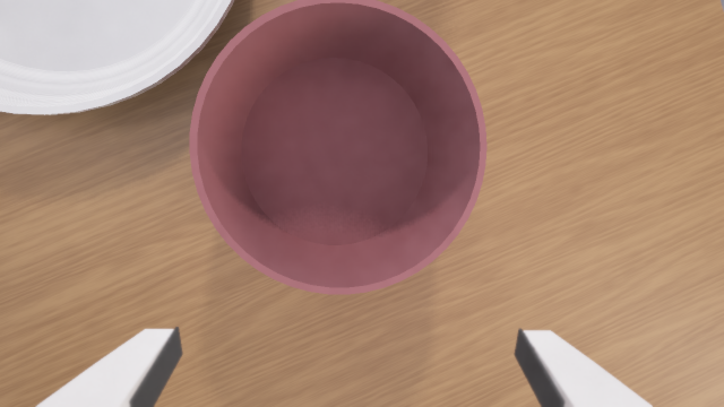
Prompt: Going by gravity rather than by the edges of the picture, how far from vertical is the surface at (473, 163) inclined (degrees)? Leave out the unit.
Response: 1

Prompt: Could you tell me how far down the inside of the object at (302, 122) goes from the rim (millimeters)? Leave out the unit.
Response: 61

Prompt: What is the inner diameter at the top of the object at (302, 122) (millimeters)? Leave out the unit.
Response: 118

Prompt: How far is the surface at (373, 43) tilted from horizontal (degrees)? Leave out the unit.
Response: 82

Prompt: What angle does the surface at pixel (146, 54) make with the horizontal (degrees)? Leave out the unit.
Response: 25

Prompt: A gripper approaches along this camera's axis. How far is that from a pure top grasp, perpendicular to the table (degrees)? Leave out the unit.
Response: 8

